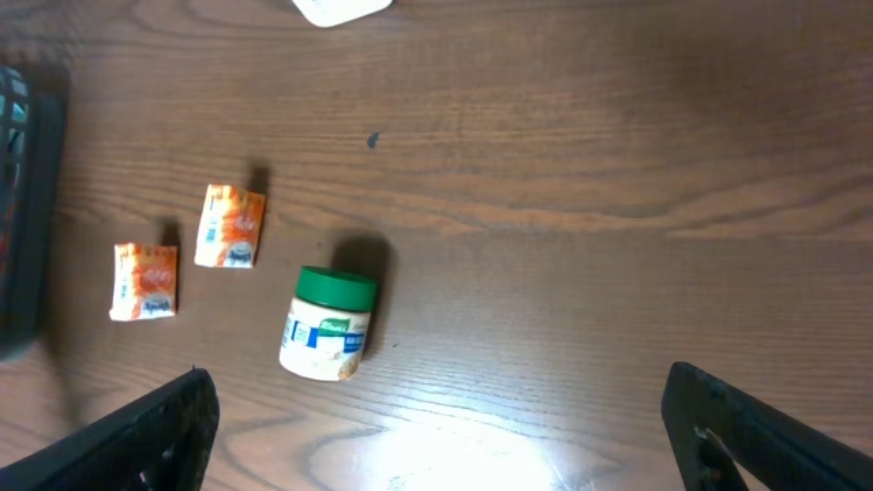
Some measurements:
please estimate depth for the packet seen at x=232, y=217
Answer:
40.4 centimetres
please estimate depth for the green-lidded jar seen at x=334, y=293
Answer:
34.9 centimetres
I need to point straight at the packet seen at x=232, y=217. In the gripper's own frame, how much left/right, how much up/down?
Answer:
18.5 centimetres to the left; 7.5 centimetres down
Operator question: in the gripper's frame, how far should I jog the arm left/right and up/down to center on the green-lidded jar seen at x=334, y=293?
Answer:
7.8 centimetres to the left; 11.0 centimetres down
